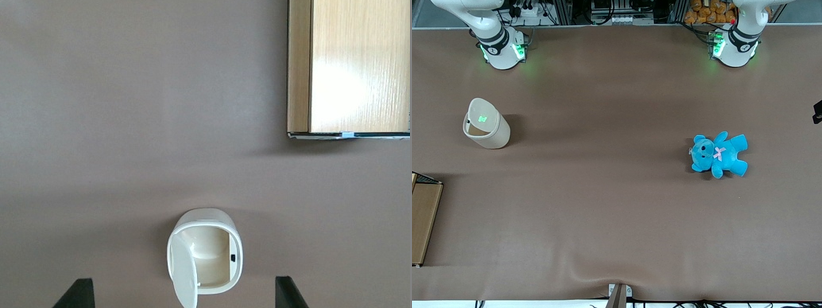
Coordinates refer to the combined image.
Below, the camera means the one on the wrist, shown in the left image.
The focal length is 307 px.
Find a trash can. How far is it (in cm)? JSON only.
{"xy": [205, 257], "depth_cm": 66.3}
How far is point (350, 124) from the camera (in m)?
0.486
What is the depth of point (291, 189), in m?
0.658
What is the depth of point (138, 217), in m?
0.670
